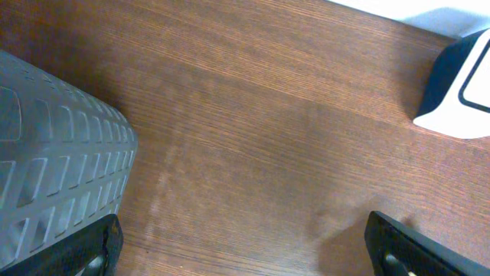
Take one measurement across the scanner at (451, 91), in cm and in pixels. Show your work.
Physical span ≈ 12.6 cm
Endpoints: (451, 44), (451, 136)
Span in pixels = 136 − 44 = 92 px
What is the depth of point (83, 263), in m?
0.073
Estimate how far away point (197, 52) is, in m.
0.359
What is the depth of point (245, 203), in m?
0.356
